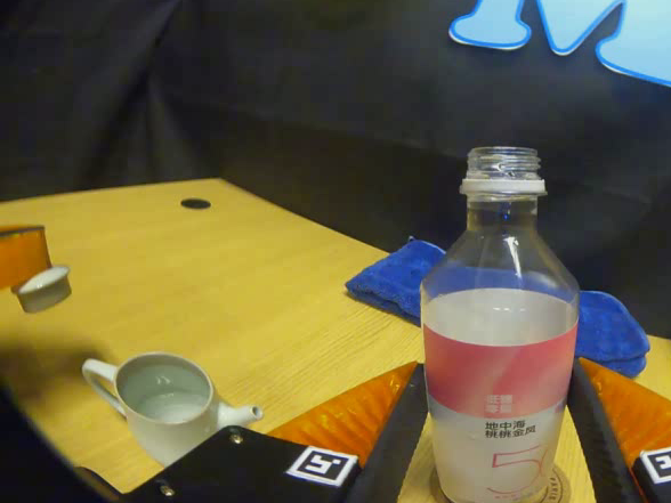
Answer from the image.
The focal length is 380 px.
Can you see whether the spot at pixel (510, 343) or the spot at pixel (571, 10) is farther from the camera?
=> the spot at pixel (571, 10)
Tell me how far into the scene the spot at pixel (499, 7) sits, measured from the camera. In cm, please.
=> 37.0cm
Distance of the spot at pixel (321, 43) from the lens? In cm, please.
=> 56.7cm
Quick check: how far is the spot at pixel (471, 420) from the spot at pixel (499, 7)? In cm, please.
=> 55.4cm
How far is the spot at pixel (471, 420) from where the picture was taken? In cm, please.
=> 11.4cm
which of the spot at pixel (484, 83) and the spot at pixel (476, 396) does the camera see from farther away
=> the spot at pixel (484, 83)
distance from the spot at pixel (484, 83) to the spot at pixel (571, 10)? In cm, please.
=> 18.0cm
